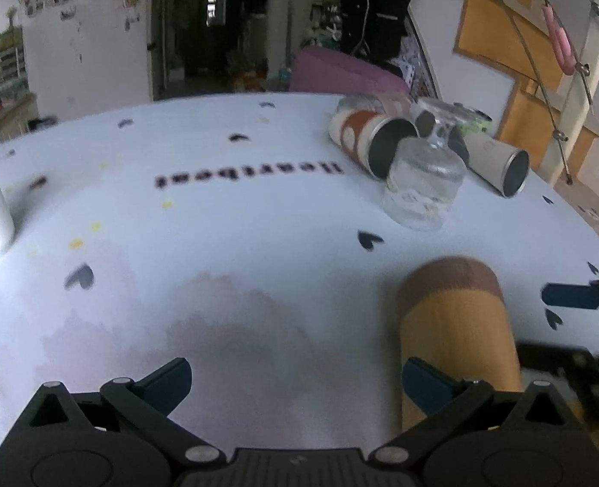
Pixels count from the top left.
the spot at x=123, y=112 z distance from camera = 509 mm.
the spot at x=200, y=71 z distance from camera = 3862 mm.
the spot at x=139, y=95 z distance from camera = 2324 mm.
the spot at x=217, y=141 z distance from camera = 414 mm.
the spot at x=59, y=303 z distance from camera = 195 mm.
the spot at x=447, y=97 z distance from camera = 778 mm.
distance from camera to the spot at x=493, y=99 = 623 mm.
